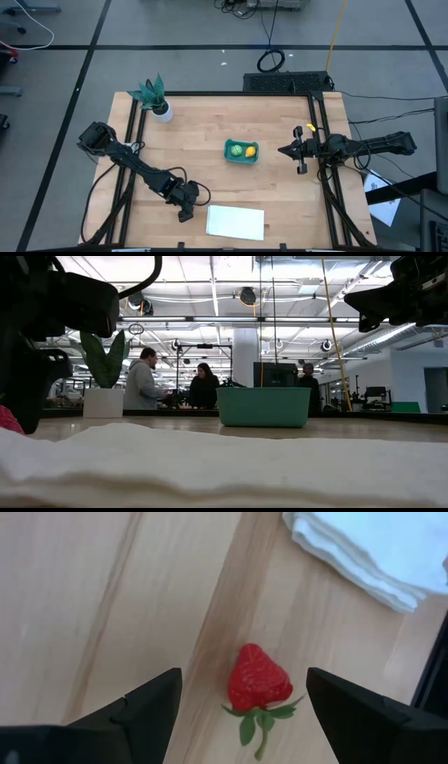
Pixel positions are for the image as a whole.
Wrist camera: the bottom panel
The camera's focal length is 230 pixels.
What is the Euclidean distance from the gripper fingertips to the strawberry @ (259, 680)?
Roughly 8 millimetres.
